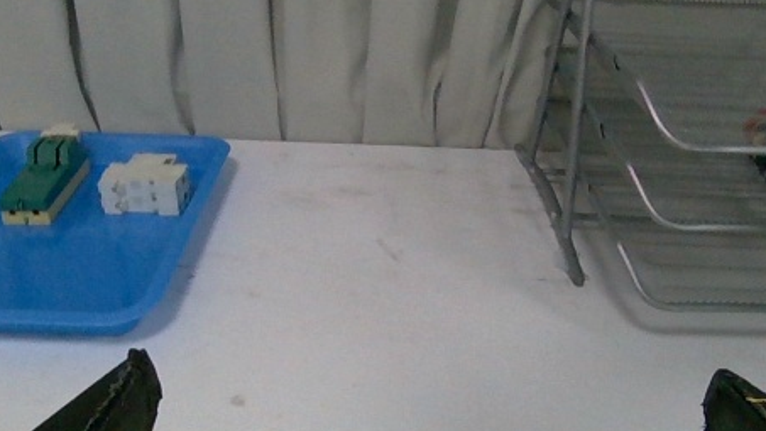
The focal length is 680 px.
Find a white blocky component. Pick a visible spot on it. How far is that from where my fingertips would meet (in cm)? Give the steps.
Where the fingertips would meet: at (418, 363), depth: about 10.2 cm
White blocky component: at (151, 185), depth: about 65.1 cm
Ahead = object depth - fingertip depth = 65.1 - 10.2 = 54.9 cm
Right of the fingertips: about -21.0 cm
Down from the fingertips: about -5.7 cm
Distance = sqrt(ahead^2 + right^2 + down^2) = sqrt(54.9^2 + (-21.0)^2 + (-5.7)^2) = 59.1 cm
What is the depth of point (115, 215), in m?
0.655
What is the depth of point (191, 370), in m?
0.475
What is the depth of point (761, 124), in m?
0.690
